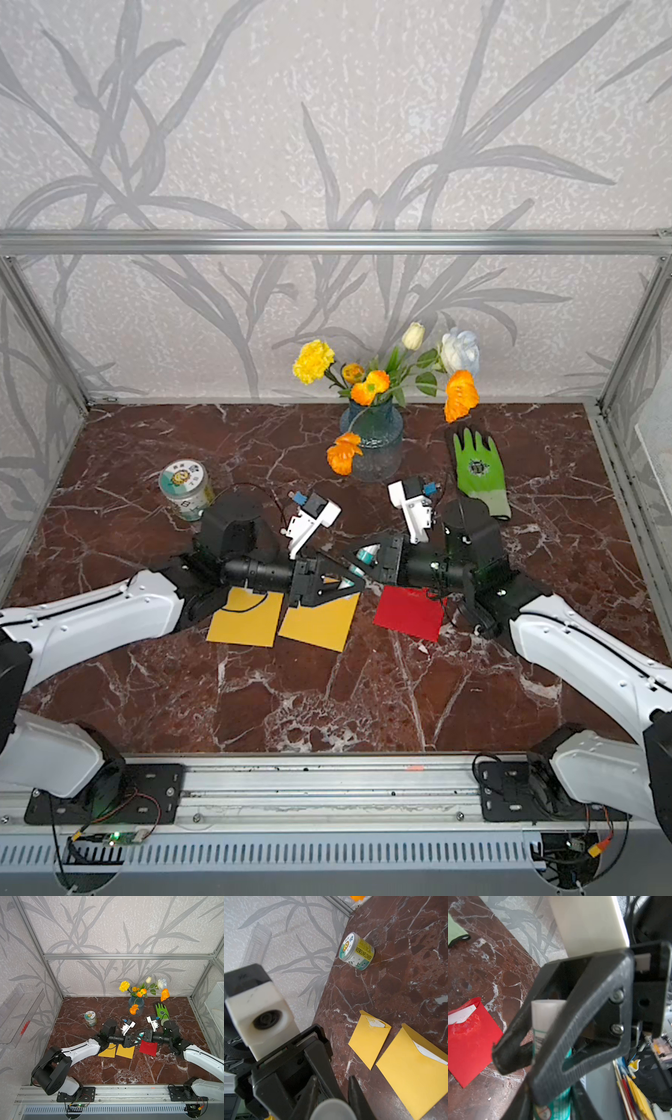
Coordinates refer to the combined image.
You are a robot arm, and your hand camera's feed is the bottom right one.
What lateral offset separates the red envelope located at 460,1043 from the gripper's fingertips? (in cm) left by 15.5
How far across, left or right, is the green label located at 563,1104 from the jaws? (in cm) right by 0.6
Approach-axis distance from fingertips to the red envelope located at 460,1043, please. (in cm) 10.3
